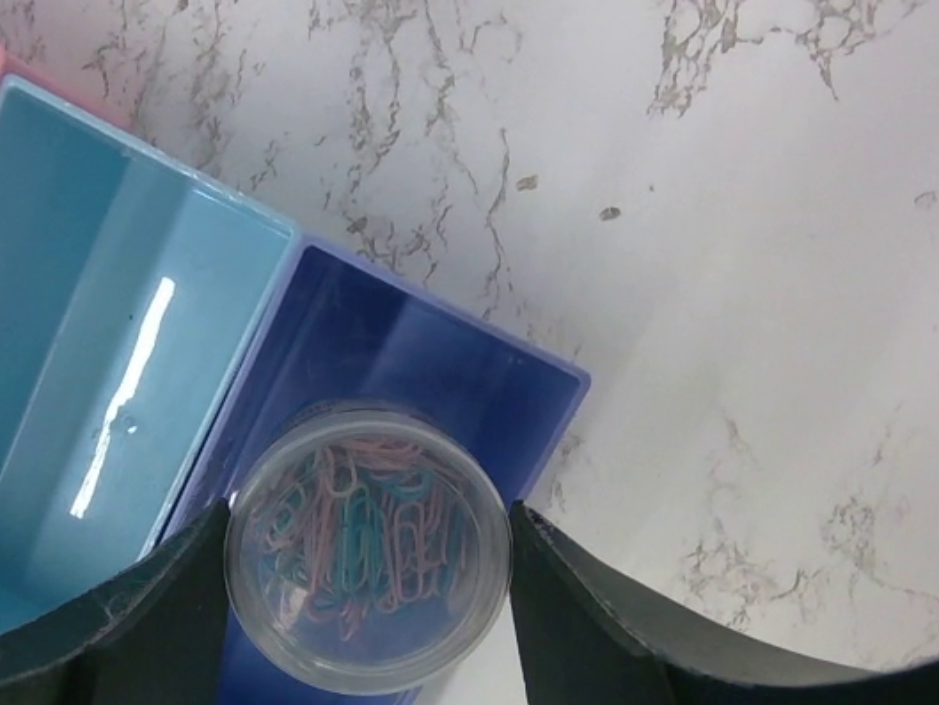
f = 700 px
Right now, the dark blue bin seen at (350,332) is 9 cm from the gripper tips.
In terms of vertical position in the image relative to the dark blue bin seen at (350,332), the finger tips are further down.
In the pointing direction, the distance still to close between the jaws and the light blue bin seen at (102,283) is 10 cm.
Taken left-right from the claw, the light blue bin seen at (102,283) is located 9 cm to the left.
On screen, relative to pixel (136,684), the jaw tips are higher.
